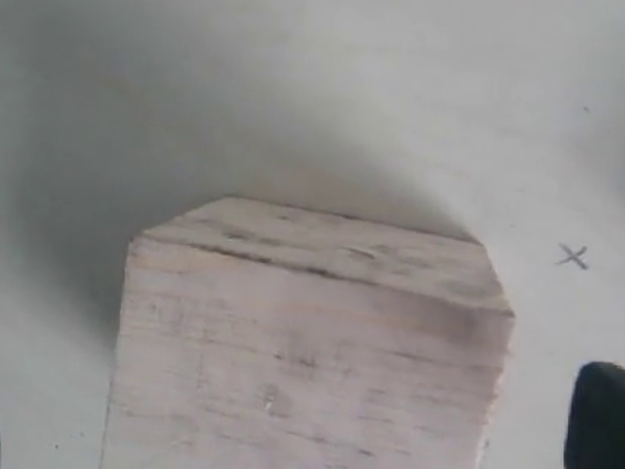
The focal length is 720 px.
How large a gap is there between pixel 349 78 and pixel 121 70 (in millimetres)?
72

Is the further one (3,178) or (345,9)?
(3,178)

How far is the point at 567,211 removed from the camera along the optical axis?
0.697 feet

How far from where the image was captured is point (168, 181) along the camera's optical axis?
228 mm

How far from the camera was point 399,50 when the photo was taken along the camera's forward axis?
21.1cm

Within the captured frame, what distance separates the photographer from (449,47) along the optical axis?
0.21 metres

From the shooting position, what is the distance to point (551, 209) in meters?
0.21

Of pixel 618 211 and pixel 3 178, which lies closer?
pixel 618 211

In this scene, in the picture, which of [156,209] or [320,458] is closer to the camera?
[320,458]

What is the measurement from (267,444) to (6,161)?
142 millimetres

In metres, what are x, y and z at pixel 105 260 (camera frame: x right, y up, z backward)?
(-0.069, -0.009, -0.237)

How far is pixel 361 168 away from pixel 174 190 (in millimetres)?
60

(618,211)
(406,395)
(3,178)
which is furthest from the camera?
(3,178)

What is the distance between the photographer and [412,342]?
0.14 metres

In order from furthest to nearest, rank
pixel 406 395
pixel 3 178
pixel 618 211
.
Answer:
pixel 3 178 → pixel 618 211 → pixel 406 395

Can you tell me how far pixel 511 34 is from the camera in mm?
206

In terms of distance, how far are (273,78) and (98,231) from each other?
0.08 meters

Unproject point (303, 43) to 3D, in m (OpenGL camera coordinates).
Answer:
(-0.003, 0.057, -0.214)

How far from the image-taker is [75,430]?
251mm

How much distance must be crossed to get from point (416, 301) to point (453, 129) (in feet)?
0.28

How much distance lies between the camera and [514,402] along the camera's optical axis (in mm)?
224

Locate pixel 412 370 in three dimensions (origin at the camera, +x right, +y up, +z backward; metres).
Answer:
(0.020, -0.027, -0.144)

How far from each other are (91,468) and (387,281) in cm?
15.6
